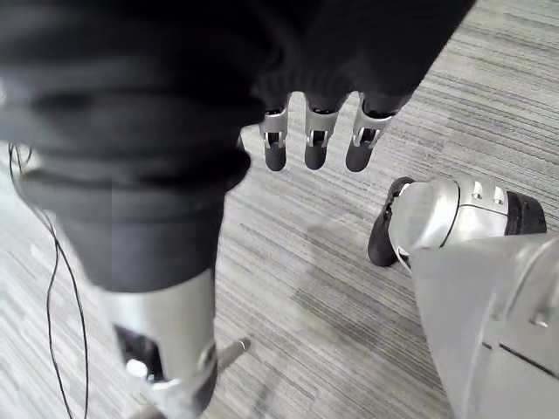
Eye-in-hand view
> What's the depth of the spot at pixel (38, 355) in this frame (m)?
Around 0.910 m
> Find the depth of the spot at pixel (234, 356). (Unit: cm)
Around 61.9 cm
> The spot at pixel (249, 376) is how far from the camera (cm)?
Around 66.2 cm
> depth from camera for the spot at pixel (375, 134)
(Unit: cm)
Around 14.6 cm
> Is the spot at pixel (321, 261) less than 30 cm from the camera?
Nope
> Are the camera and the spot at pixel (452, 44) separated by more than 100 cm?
Nope
